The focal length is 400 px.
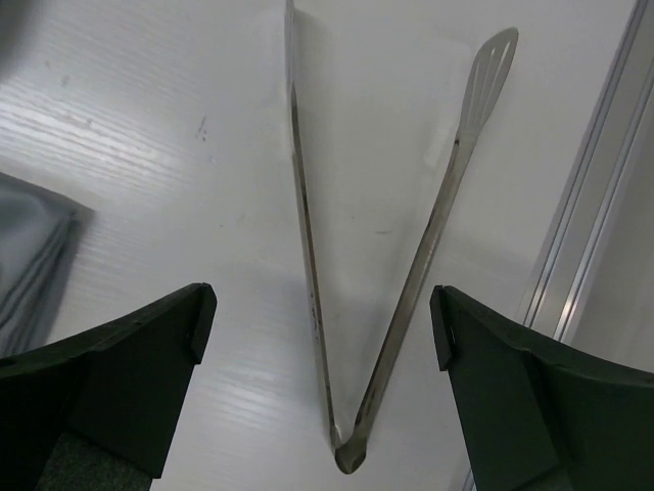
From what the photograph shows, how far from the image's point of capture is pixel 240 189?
9.00 inches

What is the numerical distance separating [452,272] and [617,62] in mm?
188

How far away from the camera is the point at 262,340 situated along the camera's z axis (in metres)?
0.240

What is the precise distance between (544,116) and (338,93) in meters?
0.141

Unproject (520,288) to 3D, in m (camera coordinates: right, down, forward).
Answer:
(0.127, 0.032, 0.275)

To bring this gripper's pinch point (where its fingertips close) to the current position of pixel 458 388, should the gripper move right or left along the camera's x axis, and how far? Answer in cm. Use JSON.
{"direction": "right", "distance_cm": 4.4}

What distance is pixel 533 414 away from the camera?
0.252ft

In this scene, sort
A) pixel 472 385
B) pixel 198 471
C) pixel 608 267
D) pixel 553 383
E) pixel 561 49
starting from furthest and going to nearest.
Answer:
1. pixel 608 267
2. pixel 561 49
3. pixel 198 471
4. pixel 472 385
5. pixel 553 383

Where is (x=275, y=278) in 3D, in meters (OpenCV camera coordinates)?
(-0.036, 0.021, 0.238)

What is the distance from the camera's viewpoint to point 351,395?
0.839 ft

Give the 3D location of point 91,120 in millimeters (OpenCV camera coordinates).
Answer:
(-129, -64, 209)

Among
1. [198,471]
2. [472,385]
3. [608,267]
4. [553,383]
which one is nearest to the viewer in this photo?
[553,383]

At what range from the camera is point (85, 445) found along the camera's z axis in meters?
0.081

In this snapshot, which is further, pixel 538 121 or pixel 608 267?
pixel 608 267

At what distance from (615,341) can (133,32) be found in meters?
0.387

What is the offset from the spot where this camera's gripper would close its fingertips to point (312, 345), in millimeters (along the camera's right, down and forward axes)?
(-9, 44, 98)

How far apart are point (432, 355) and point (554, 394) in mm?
203

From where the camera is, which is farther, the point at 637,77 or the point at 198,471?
the point at 637,77

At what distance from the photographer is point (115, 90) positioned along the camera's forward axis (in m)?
0.210

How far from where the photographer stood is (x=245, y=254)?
0.764 ft

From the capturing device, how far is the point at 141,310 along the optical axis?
0.377ft

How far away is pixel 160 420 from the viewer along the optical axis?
11.4 cm

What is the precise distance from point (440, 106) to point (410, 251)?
0.092 m

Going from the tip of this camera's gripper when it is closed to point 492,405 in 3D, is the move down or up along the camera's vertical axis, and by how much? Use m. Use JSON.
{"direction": "down", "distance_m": 0.021}

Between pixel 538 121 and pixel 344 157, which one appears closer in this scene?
pixel 344 157

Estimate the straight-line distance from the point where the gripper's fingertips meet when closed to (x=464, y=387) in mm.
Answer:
59

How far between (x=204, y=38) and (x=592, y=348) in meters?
0.349
